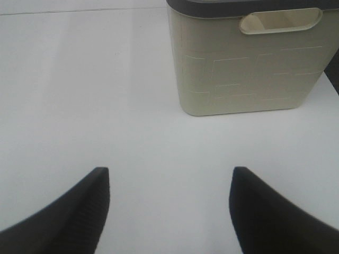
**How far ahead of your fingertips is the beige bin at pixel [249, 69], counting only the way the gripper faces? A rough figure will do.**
It's 25cm.

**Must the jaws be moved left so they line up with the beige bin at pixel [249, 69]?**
nope

